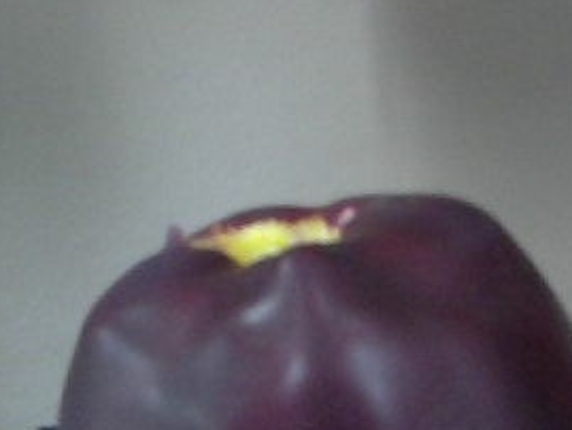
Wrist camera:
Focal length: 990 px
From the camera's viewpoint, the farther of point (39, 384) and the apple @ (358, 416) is point (39, 384).
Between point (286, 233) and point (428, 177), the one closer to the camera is point (286, 233).
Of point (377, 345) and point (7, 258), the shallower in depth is point (377, 345).
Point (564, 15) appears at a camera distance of 275 millimeters.
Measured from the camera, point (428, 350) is 131 millimeters away.
